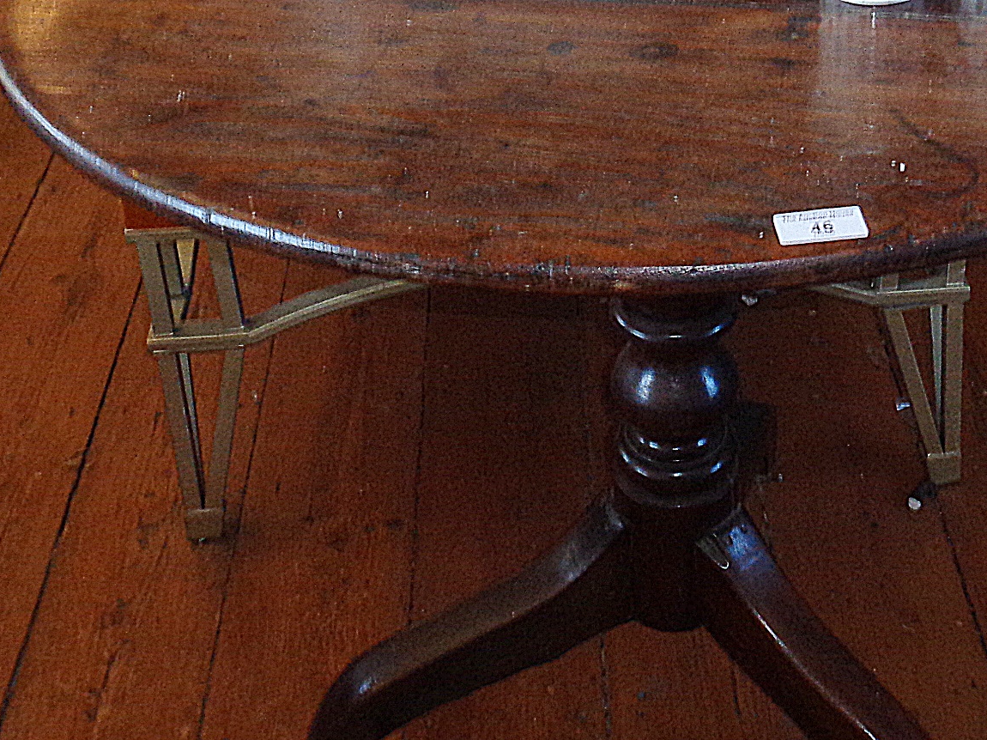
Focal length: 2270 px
Looking at this photo, what's the depth of the curved table leg at 848,717?
[1] 9.9 feet
[2] 4.6 feet
[3] 2.2 feet
[4] 1.0 feet
[2] 4.6 feet

Determine the length of the brass geometric stand at 242,332.
[1] 3.6 feet
[2] 1.9 feet
[3] 0.6 feet
[4] 1.0 feet
[2] 1.9 feet

Give me the range from the camera to the small white sticker at 820,225.
[1] 7.9 feet
[2] 3.7 feet
[3] 17.1 feet
[2] 3.7 feet

distance from the curved table leg at 848,717 to the brass geometric stand at 242,332?
[1] 3.8 feet
[2] 0.8 feet
[3] 1.7 feet
[4] 8.3 feet
[3] 1.7 feet

From the camera, how far is the brass geometric stand at 242,332?
[1] 1.5 feet
[2] 2.8 feet
[3] 5.3 feet
[3] 5.3 feet

